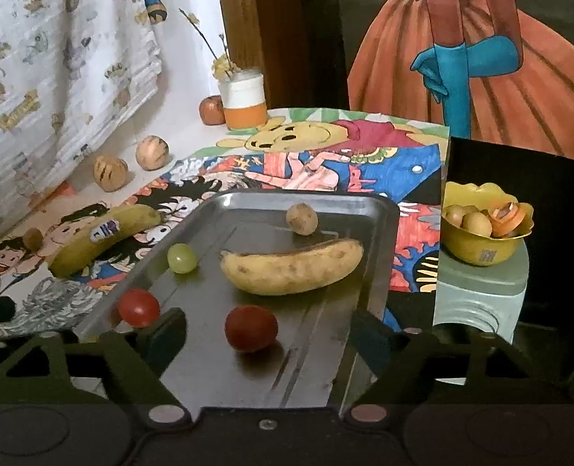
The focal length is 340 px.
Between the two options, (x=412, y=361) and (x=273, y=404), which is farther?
(x=273, y=404)

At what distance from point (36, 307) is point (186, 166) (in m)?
0.298

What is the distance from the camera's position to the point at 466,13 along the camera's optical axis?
544 mm

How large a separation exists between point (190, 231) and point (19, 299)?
19.3cm

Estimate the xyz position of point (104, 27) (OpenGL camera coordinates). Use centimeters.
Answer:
(-27.8, 31.9, -40.9)

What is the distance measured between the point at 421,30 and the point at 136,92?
0.594 meters

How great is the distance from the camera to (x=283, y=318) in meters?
0.230

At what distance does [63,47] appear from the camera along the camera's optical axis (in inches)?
14.32

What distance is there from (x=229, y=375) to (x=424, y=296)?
0.463ft

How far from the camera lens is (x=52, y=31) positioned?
329 mm

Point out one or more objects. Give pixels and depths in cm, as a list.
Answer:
- small brown round fruit [302, 218]: 29.5 cm
- stickered banana [102, 237]: 31.0 cm
- dark red tomato [251, 327]: 19.6 cm
- spotted banana [291, 267]: 23.2 cm
- metal tray [379, 237]: 27.8 cm

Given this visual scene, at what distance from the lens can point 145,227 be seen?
34.1cm

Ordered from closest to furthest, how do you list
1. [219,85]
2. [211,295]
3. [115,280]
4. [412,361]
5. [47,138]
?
1. [412,361]
2. [211,295]
3. [115,280]
4. [47,138]
5. [219,85]

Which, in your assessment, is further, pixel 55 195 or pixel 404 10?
pixel 404 10

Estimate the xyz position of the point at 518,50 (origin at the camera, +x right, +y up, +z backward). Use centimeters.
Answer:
(49.7, 38.2, -53.0)

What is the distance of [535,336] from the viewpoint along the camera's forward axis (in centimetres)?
82.1

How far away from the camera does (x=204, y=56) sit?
65.2 centimetres

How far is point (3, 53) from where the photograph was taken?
0.911 feet
